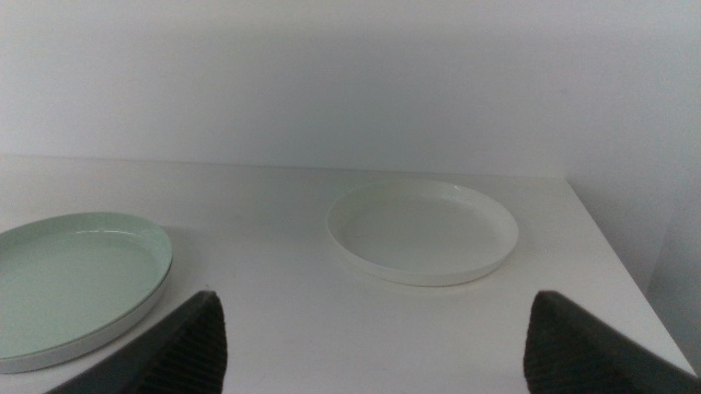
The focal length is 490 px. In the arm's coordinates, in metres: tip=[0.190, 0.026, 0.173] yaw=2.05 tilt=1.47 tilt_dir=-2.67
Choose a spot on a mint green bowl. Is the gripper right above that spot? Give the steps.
Mint green bowl: at (85, 261)
Where the gripper would land: below the image
Offset right in the image ≈ -0.235 m
Offset up in the image ≈ 0.277 m
Image right, in the arm's axes = (cos(yaw), sin(yaw)) = (cos(2.05), sin(2.05)) = (-0.461, 0.887)
Image up, in the arm's axes = (-sin(yaw), cos(yaw)) = (-0.887, -0.461)
Move = offset right · image right + offset up · image up = -0.235 · (-0.461, 0.887) + 0.277 · (-0.887, -0.461) = (-0.137, -0.336) m
Goal = tip + move = (0.190, 0.026) + (-0.137, -0.336) = (0.053, -0.310) m
Distance to move = √((-0.137)² + (-0.336)²) = 0.363 m
Lined up (within 0.02 m)? 0.363 ≥ 0.02, so no
